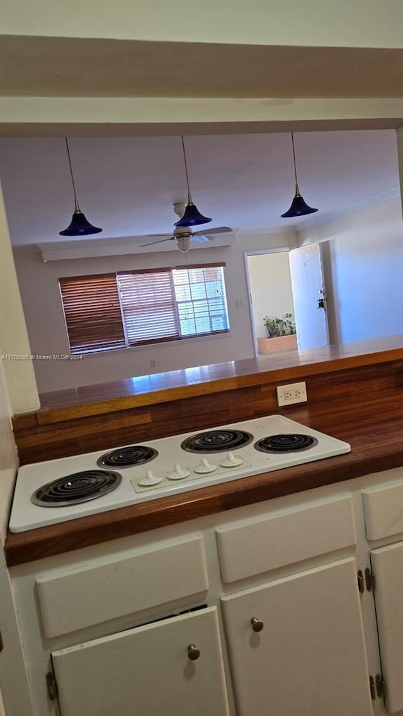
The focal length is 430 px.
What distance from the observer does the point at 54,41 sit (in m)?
0.99

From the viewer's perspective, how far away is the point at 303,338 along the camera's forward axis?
7.25 m

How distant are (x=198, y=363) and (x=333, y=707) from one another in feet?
19.5

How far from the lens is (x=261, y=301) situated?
10.0 metres

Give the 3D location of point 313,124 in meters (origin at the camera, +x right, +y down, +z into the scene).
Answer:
(0.39, -0.82, 1.51)

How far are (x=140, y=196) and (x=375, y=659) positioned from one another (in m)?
3.86

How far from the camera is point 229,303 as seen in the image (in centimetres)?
696

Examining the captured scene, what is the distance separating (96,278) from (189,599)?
5829mm

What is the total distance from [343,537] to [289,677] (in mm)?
354

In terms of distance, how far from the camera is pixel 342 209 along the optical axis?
594cm

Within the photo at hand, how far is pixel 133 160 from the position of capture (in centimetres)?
304

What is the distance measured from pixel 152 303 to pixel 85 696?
19.5ft

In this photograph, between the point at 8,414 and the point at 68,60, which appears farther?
the point at 8,414

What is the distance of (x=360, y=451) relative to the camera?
1140 millimetres

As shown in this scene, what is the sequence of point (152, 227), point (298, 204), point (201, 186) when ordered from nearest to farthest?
1. point (298, 204)
2. point (201, 186)
3. point (152, 227)

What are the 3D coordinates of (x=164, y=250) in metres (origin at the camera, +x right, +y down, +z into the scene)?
(-0.55, -1.62, 6.46)

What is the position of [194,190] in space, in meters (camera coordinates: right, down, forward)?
(-0.07, -1.59, 4.06)

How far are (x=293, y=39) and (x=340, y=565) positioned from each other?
1.35 metres

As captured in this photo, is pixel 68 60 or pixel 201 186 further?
pixel 201 186

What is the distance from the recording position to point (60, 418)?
1.38 m

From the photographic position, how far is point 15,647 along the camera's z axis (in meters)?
0.85

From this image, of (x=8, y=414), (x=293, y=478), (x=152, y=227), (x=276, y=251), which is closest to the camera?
(x=293, y=478)

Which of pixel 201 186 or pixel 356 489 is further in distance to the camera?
pixel 201 186
